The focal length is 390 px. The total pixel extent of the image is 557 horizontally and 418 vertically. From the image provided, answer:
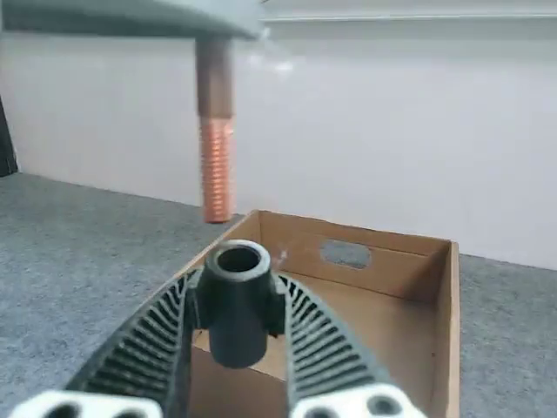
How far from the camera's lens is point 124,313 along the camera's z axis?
0.349 m

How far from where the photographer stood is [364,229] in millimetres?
363

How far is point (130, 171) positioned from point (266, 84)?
288 mm

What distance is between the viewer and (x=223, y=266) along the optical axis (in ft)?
0.375

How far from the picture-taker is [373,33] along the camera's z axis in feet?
1.337

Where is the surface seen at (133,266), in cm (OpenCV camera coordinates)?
(-16.4, 6.1, 42.5)

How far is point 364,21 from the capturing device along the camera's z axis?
407mm

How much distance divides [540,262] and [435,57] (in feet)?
0.798

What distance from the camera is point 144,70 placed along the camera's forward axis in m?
0.549

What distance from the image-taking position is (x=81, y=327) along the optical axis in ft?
1.087

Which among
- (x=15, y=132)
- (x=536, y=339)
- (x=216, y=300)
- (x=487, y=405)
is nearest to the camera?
(x=216, y=300)

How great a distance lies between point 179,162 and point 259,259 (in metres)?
0.501

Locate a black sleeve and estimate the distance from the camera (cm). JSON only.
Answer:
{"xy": [238, 300], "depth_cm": 10.6}

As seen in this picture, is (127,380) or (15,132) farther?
(15,132)

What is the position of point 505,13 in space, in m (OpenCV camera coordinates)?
(0.194, -0.173, 0.346)

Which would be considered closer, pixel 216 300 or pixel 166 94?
pixel 216 300

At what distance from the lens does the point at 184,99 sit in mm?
537

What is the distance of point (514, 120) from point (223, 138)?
375 mm
